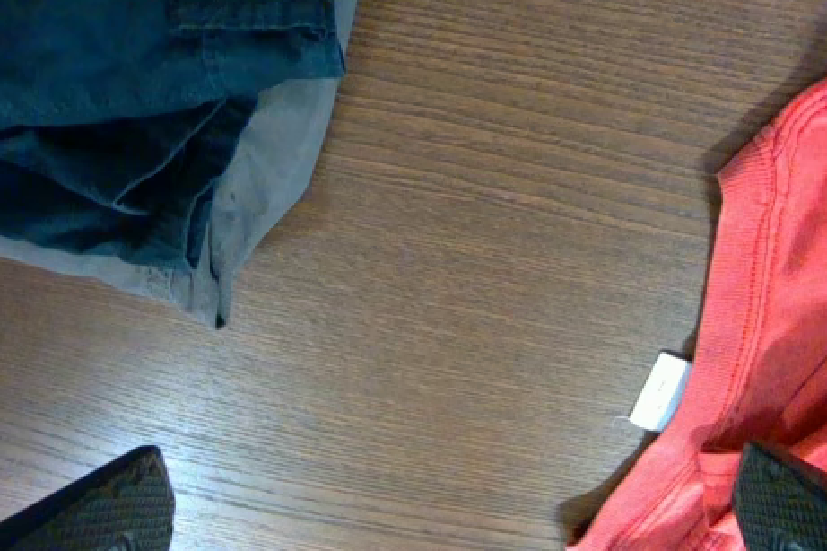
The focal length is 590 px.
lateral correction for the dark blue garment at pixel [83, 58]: Left.
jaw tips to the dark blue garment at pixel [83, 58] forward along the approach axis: 10.9 cm.
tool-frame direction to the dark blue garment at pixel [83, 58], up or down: Up.
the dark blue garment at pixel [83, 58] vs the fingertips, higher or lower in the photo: Higher.
